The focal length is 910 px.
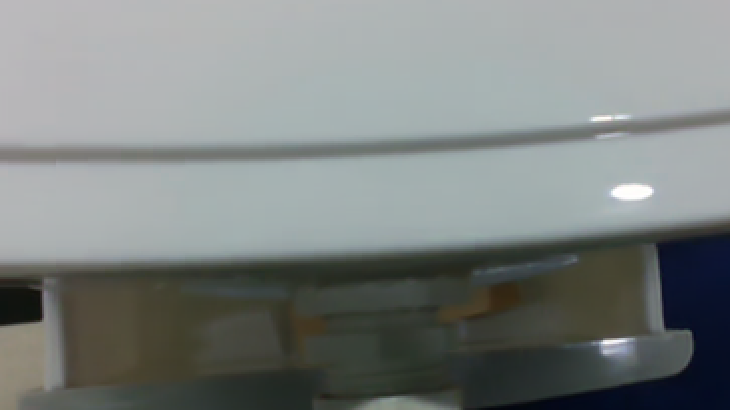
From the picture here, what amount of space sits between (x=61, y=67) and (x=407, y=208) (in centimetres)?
5.2

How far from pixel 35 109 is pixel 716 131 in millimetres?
98

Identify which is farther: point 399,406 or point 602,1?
point 399,406

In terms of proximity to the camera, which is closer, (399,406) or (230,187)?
(230,187)

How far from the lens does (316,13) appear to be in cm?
13.1

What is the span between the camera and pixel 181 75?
0.129m

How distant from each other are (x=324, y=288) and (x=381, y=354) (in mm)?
16

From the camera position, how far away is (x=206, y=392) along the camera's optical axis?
0.167m

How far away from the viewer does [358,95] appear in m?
0.131

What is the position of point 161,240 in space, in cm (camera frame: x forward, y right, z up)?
(12.9, -2.9, -0.5)

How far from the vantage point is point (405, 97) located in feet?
0.431

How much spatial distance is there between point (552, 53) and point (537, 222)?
2.5cm

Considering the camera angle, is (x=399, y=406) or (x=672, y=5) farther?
(x=399, y=406)

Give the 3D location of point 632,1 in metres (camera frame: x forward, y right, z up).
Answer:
(0.135, 0.039, 0.030)

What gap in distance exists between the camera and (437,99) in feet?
0.432

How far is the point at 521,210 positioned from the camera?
0.133 meters

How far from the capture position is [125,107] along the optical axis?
0.129m

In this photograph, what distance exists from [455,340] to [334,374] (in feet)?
0.076

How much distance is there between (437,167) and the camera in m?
0.132

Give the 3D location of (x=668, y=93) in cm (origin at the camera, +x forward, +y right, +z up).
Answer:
(13.4, 4.5, 1.6)

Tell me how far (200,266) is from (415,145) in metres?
0.035
